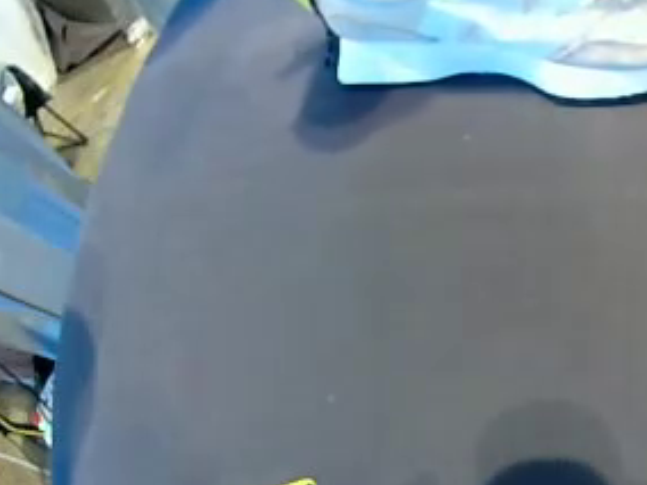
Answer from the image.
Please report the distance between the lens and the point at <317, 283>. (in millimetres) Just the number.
282
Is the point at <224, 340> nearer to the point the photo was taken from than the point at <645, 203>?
no
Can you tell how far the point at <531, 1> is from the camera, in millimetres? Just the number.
217
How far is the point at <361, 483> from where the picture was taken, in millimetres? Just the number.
224
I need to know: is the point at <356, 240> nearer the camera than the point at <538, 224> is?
no
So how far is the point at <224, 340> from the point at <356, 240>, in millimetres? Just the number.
104
